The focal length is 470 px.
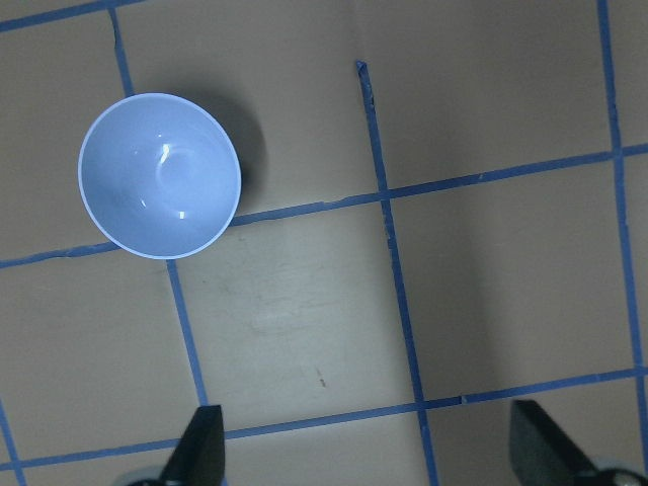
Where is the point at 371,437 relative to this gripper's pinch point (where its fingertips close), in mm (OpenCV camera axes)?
(38, 162, 373)

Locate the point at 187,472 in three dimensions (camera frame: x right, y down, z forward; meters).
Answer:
(-0.033, 0.054, 0.111)

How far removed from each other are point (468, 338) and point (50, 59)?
0.530 metres

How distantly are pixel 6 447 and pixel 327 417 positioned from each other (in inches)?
14.98

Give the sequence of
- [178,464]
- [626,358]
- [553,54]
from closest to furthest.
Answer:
[178,464]
[553,54]
[626,358]

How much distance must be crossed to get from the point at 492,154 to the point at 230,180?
0.268m

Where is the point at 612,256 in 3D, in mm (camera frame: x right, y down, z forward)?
(301, 12, 494)

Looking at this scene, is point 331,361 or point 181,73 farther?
point 331,361

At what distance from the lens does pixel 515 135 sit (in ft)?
1.574

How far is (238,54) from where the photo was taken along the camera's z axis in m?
0.477

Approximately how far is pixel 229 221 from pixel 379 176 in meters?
0.163

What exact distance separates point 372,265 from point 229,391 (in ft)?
0.706

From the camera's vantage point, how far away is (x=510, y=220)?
19.38 inches

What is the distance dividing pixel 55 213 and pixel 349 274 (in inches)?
12.80

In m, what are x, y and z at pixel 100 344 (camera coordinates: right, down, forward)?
(-0.254, 0.112, 0.527)

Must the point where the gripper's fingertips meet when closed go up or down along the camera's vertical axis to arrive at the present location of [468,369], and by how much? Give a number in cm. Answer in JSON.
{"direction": "down", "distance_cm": 7.9}

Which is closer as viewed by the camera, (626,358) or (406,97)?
(406,97)

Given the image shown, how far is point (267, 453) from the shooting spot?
0.540m

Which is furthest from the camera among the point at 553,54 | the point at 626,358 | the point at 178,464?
the point at 626,358

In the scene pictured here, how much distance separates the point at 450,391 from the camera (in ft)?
1.712

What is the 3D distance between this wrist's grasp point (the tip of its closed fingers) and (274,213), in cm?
35.8

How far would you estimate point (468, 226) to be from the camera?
495 millimetres

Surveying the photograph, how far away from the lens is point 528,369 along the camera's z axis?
51.5 cm

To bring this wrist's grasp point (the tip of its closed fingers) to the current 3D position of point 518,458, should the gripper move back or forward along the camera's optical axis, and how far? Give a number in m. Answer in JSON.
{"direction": "back", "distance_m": 0.021}

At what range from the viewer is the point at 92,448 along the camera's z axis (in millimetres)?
546

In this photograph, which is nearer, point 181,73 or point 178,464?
point 178,464

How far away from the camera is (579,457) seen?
112mm
